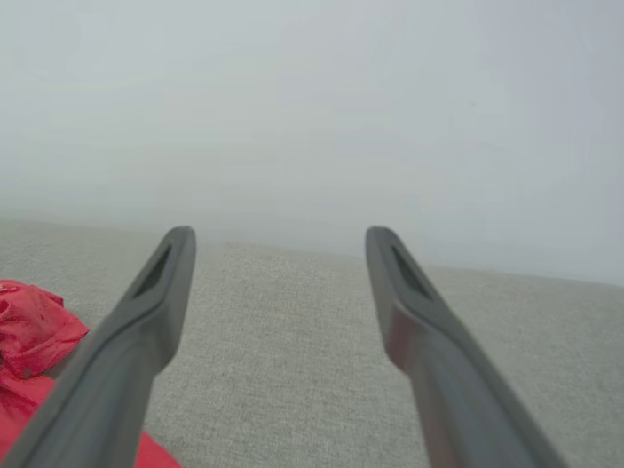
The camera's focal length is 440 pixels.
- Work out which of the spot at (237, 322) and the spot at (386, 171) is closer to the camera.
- The spot at (237, 322).
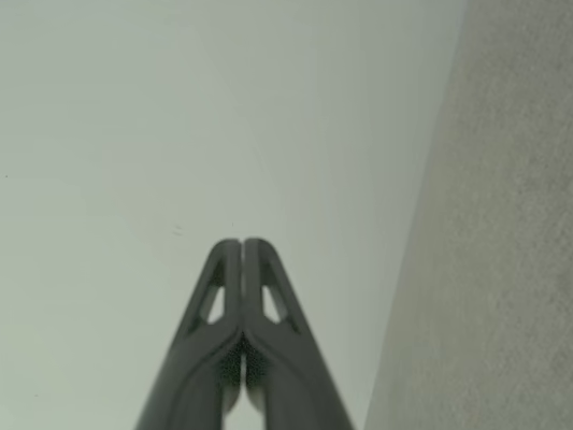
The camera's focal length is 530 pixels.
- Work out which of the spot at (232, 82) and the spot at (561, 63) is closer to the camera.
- The spot at (561, 63).
